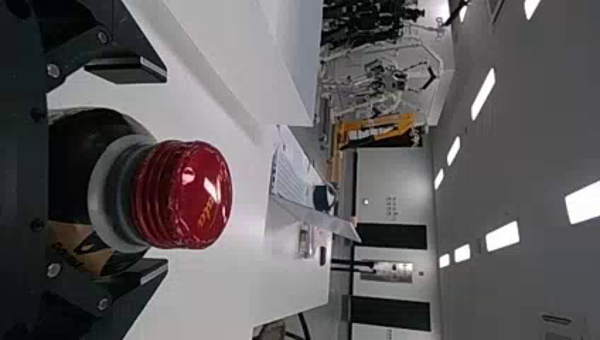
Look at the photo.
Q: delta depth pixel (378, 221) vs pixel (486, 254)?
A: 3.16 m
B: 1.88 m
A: A
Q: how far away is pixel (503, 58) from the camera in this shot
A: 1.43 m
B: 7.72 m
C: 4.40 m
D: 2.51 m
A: C
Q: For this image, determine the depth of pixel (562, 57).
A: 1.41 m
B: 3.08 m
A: B
